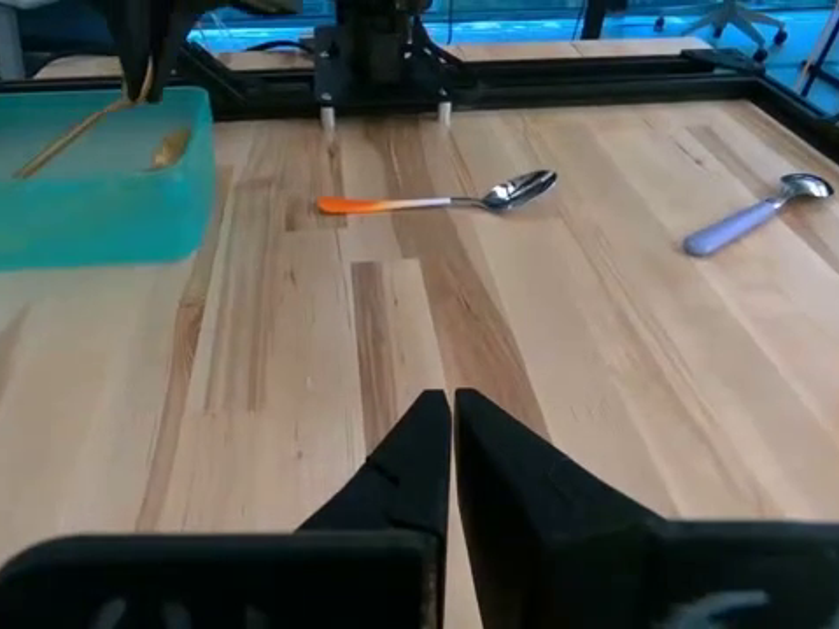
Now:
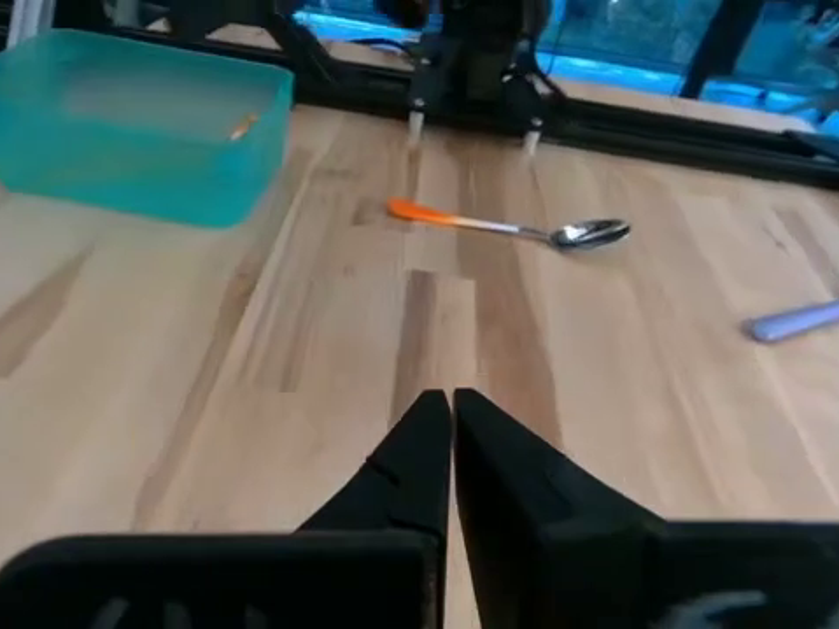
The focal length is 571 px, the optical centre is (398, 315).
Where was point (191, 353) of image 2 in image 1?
[152, 393]
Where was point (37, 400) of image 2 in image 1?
[2, 477]
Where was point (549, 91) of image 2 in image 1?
[449, 60]
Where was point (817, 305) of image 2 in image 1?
[744, 210]
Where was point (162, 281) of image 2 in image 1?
[106, 329]
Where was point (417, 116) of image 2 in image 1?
[328, 111]
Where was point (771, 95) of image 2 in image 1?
[667, 20]
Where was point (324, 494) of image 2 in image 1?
[314, 500]
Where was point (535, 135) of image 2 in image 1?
[446, 105]
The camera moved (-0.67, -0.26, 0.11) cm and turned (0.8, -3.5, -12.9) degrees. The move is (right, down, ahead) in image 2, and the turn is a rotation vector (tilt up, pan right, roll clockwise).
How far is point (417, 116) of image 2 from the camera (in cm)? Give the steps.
Same point in image 1: (328, 111)
Lens distortion: small
Corrected for the turn = (328, 111) rotated by (-0.8, 3.5, 12.9) degrees = (409, 114)
Shift in x = 409 - 417 = -8 px, too small to triangulate
Depth ~ 50.2 cm
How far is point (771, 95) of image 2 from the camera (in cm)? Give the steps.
Same point in image 1: (667, 20)
Lens distortion: small
Corrected for the turn = (667, 20) rotated by (-0.8, 3.5, 12.9) degrees = (770, 93)
Shift in y = 93 - 95 = -2 px, too small to triangulate
Depth ~ 300.2 cm
